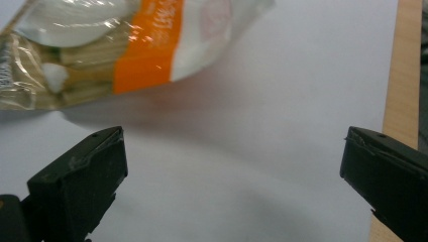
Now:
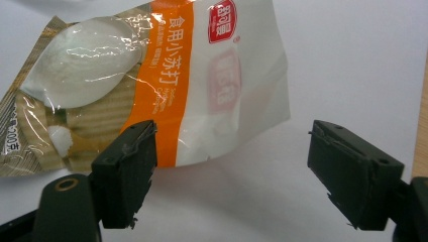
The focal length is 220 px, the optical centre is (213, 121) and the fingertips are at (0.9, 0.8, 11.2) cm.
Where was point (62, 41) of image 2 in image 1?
out of view
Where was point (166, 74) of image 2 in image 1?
[159, 20]
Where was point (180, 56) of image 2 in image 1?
[172, 7]
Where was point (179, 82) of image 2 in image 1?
[173, 25]
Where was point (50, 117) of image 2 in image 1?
[45, 55]
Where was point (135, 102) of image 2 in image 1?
[130, 42]
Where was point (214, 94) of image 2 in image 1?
[206, 27]
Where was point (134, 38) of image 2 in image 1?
out of view
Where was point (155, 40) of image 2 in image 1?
out of view
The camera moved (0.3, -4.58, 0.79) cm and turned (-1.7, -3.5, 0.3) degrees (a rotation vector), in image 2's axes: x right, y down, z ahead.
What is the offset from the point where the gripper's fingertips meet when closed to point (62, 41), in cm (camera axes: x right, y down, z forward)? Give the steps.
Match in image 1: out of view, so can't triangulate
Depth ≈ 17.0 cm
Right of the camera ≈ -11.8 cm
Down from the camera ≈ -6.3 cm
Offset = (right, down, depth) − fingertips = (-11.8, -6.3, 17.0) − (0.9, 0.8, 11.2) = (-12.7, -7.1, 5.8) cm
If I closed now, would that point be between the fingertips? no
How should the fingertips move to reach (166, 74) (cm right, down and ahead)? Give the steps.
Match in image 1: (159, 20)
Lens distortion: small
Without the rotation = (159, 20) rotated by (1.7, 3.5, -0.3) degrees = (172, 14)
Shift in y = 14 − 74 = -60 px
Pixels from centre = 14 − 121 = -107 px
Depth = (focal length × move down − pixels from centre × move ahead) ÷ shift = (220 × (-4.58) − (-107) × 0.79) ÷ (-60) = (-1007.6 − (-84.53)) ÷ (-60) = -923.07 ÷ (-60) = 15.4 cm
Right of the camera = (x − centre x) × depth ÷ focal length = (166 − 213) × 15.4 ÷ 220 = -3.3 cm
Down from the camera = (y − centre y) × depth ÷ focal length = (74 − 121) × 15.4 ÷ 220 = -3.3 cm
Offset = (right, down, depth) − fingertips = (-3.3, -3.3, 15.4) − (0.9, 0.8, 11.2) = (-4.2, -4.1, 4.2) cm
If I closed now, would that point be between the fingertips? no
